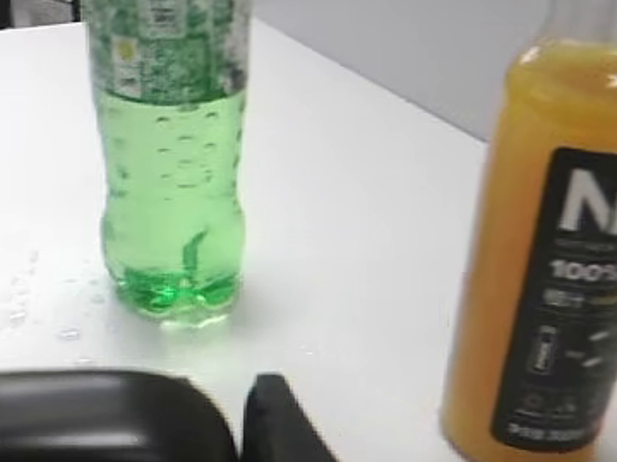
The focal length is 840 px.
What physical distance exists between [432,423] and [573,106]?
0.13m

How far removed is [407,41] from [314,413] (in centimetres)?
33.9

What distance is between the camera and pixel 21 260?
376 millimetres

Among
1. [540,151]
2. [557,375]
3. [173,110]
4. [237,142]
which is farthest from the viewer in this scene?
[237,142]

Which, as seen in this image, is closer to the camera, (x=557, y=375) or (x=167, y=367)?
(x=557, y=375)

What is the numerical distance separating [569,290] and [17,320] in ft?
0.71

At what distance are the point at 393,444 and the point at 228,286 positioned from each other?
0.10 meters

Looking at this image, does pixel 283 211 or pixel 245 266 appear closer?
pixel 245 266

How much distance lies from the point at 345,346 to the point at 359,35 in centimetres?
33.8

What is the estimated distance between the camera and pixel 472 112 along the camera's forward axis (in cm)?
53.2

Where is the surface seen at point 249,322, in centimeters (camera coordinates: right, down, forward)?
(-2.4, 3.8, 34.5)

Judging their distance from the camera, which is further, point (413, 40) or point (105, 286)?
point (413, 40)

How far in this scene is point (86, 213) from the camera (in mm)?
420

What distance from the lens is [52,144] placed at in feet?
1.62

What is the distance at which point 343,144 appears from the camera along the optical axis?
509 millimetres

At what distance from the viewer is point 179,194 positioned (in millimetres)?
312

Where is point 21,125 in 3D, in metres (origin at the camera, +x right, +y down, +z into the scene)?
(-0.179, -0.066, 0.517)

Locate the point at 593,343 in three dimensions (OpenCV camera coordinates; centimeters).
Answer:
(8.1, 3.2, 24.8)

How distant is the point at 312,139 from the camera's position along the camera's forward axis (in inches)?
20.28

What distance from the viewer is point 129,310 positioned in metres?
0.35

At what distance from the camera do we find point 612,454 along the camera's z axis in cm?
29.1

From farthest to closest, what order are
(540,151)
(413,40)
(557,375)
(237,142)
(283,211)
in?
1. (413,40)
2. (283,211)
3. (237,142)
4. (557,375)
5. (540,151)

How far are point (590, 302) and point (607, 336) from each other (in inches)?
0.58
